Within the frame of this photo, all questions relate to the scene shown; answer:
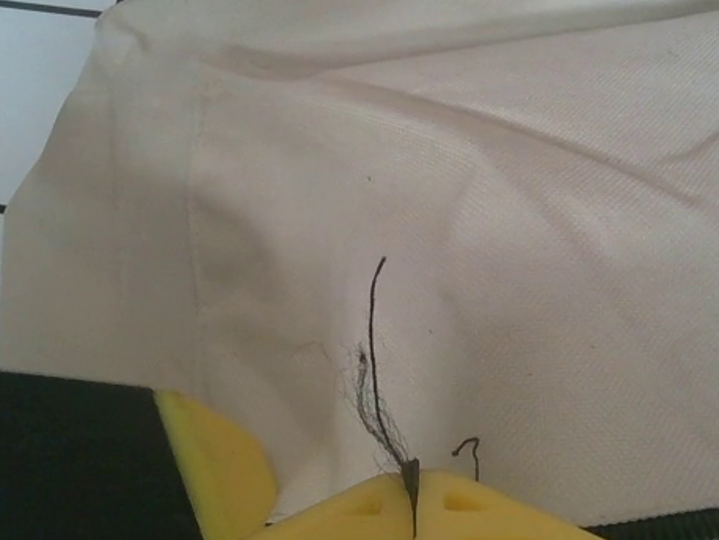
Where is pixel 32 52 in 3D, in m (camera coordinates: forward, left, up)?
(0.296, 0.151, 0.100)

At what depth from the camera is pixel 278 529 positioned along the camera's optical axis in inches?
2.87

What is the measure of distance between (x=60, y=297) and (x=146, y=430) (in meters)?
0.168

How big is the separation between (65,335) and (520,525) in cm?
22.1

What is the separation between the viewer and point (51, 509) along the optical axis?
0.091 meters

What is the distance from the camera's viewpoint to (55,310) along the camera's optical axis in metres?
0.252

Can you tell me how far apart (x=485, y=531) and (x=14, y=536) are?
2.52 inches

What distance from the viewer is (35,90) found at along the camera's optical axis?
0.290 metres

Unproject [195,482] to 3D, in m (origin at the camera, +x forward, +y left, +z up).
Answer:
(0.108, 0.028, -0.037)

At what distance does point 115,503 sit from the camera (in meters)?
0.098

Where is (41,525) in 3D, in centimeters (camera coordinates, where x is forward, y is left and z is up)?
(8.9, 4.5, -3.6)

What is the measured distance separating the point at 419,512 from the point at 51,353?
213 mm

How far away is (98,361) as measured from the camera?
0.240m

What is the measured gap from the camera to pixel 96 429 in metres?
0.101

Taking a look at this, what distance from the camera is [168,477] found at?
0.105 m

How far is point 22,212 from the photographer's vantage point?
0.269m
